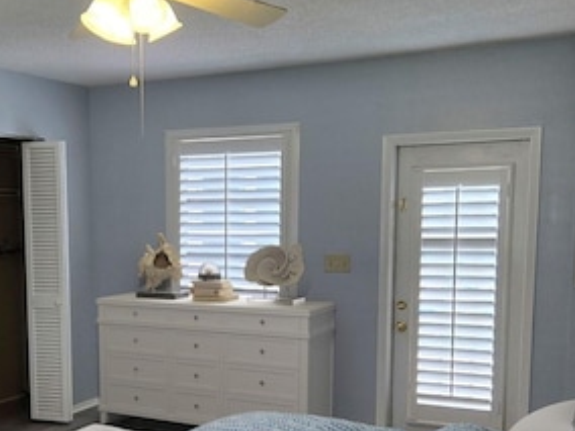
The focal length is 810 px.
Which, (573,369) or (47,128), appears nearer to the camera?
(573,369)

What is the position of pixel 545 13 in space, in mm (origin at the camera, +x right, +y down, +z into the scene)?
(1185, -931, 4248)

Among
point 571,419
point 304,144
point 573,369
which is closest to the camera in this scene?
point 571,419

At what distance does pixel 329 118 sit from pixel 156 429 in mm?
2388

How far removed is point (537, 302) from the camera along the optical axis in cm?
486

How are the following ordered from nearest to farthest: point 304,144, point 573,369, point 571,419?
1. point 571,419
2. point 573,369
3. point 304,144

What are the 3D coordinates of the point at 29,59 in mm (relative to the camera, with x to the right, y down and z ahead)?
(-1556, -944, 4839)

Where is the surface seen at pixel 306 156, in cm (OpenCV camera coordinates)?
(11, -37, 539)

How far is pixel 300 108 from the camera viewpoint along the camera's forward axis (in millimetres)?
5407

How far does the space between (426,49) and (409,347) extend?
5.80 feet

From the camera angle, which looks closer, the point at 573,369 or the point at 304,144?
the point at 573,369

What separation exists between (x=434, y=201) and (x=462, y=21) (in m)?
1.17

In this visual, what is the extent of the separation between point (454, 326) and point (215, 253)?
166 cm

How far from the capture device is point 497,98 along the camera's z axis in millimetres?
4993

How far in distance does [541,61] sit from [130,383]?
3.13 m

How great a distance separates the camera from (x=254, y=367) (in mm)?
4984

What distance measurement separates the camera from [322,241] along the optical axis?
17.5 ft

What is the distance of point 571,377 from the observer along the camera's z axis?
15.0ft

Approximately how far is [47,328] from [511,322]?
9.73ft

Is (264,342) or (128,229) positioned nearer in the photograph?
(264,342)

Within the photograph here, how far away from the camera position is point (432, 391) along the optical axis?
510cm

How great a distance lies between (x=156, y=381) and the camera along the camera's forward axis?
206 inches

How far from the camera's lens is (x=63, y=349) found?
5.36 meters
